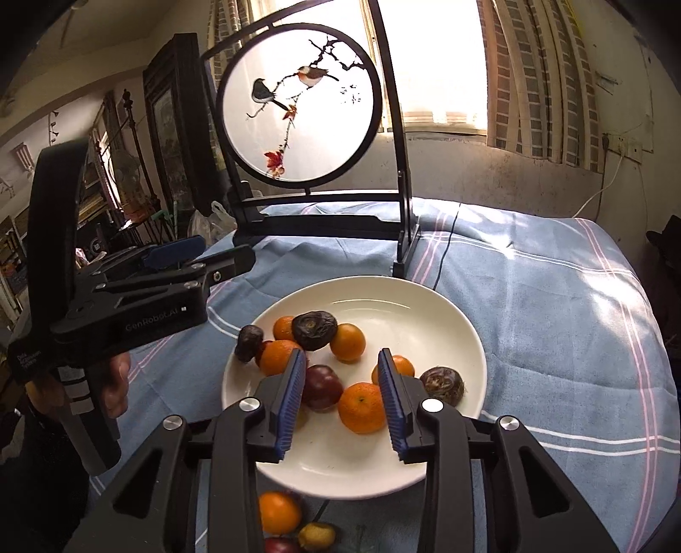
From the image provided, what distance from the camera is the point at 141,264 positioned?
15.7 cm

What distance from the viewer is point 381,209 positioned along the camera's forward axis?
563 mm

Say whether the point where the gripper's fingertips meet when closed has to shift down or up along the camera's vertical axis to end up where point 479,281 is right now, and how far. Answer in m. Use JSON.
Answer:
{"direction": "up", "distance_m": 0.049}

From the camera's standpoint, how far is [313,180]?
1.356ft

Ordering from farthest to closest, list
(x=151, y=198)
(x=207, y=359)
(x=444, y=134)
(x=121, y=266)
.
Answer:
1. (x=151, y=198)
2. (x=444, y=134)
3. (x=207, y=359)
4. (x=121, y=266)

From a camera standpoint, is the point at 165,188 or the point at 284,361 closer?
the point at 284,361

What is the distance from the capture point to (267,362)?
23.2 centimetres

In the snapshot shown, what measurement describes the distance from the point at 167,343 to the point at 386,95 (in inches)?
19.64

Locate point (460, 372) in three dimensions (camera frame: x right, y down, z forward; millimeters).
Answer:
(111, 77, 219)

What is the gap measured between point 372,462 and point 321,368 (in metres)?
0.09

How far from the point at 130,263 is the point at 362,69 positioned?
1.212 feet

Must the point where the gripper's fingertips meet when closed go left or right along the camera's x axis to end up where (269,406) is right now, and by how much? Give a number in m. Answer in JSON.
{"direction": "left", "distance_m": 0.026}

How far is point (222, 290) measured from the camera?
42.8 centimetres

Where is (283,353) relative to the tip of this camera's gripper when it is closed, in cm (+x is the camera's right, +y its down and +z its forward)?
(-5.4, 2.1, 9.8)

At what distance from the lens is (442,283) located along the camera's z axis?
352mm

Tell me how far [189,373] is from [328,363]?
0.19 meters

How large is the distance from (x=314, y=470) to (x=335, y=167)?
403 mm

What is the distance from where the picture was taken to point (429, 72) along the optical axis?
69.7 cm

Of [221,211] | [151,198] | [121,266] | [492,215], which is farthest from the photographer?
[151,198]

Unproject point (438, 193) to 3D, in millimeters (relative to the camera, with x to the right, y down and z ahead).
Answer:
(397, -396, 980)

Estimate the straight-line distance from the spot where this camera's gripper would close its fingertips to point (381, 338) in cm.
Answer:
16.4

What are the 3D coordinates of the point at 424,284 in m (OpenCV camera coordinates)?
(0.116, -0.008, 0.359)

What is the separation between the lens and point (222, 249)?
55.9 cm

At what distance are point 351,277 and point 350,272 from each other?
0.269ft

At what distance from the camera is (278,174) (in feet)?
1.40

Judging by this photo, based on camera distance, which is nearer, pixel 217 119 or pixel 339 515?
pixel 339 515
